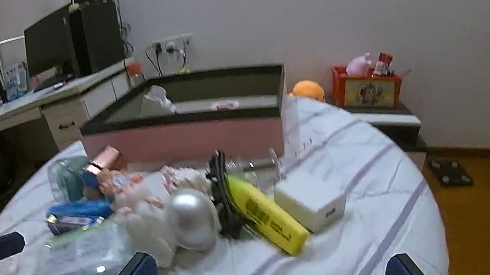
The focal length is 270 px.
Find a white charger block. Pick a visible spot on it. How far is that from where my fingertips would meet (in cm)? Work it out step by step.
Where the fingertips would meet: at (271, 254), depth ~ 12.9 cm
White charger block: at (313, 202), depth ~ 20.6 cm
Ahead = object depth - fingertip depth = 20.6 - 12.9 = 7.7 cm
Right of the fingertips ~ 3.2 cm
Down from the fingertips ~ -1.9 cm
Distance = sqrt(ahead**2 + right**2 + down**2) = sqrt(7.7**2 + 3.2**2 + (-1.9)**2) = 8.6 cm
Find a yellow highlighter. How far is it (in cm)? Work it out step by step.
Location: (269, 218)
Opposite edges: (253, 224), (273, 201)
Apparent size = sqrt((273 - 253)**2 + (224 - 201)**2) = 30 px
True size ~ 2.4 cm
Distance from the camera = focal length * true size / apparent size = 270 * 2.4 / 30 = 21.6 cm
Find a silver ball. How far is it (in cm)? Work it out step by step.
Location: (190, 211)
Opposite edges: (179, 190), (207, 249)
Apparent size = sqrt((207 - 179)**2 + (249 - 190)**2) = 65 px
True size ~ 4.9 cm
Distance from the camera = focal length * true size / apparent size = 270 * 4.9 / 65 = 20.4 cm
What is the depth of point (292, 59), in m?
1.324
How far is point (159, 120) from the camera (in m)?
0.294
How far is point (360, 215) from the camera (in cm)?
21.5
